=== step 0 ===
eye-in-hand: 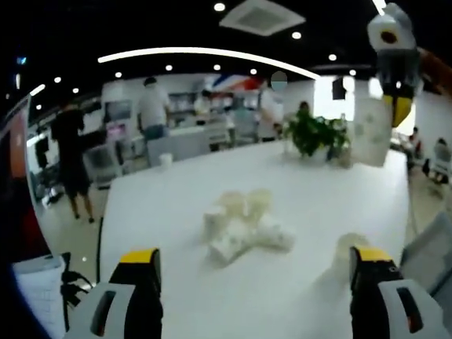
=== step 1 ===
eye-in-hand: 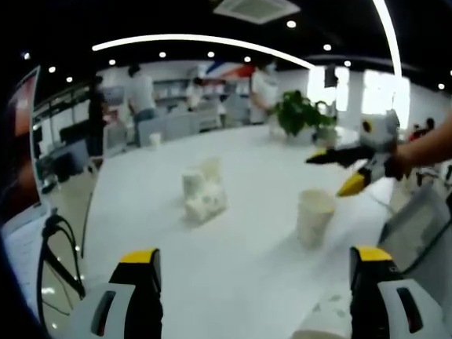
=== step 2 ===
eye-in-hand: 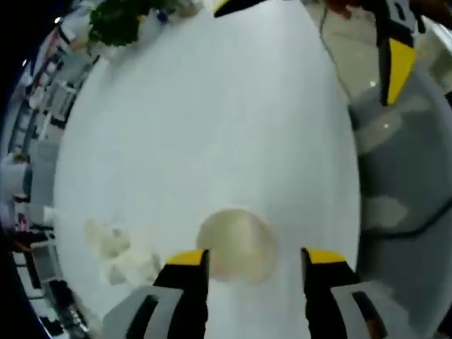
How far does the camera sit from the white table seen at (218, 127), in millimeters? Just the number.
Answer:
274
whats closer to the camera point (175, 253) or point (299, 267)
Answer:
point (299, 267)
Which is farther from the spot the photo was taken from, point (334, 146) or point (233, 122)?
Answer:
point (233, 122)
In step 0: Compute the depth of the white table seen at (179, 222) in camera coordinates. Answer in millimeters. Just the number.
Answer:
482
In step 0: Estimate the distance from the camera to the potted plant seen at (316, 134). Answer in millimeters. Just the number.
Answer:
753
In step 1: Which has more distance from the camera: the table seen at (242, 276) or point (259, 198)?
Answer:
point (259, 198)
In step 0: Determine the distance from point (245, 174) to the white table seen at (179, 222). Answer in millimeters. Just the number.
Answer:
422
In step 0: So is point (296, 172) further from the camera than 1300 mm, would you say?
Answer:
no
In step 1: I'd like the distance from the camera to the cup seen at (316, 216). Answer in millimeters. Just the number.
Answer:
234
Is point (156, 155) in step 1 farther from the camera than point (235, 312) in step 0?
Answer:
yes
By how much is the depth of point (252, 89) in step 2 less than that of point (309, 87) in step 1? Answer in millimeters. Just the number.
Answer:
4533
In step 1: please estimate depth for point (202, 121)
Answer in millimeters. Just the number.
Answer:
3041
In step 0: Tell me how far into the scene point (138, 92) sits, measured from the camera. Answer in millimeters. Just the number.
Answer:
4029
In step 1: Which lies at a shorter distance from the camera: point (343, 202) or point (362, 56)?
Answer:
point (343, 202)
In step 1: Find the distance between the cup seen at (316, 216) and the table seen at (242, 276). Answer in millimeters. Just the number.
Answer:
158
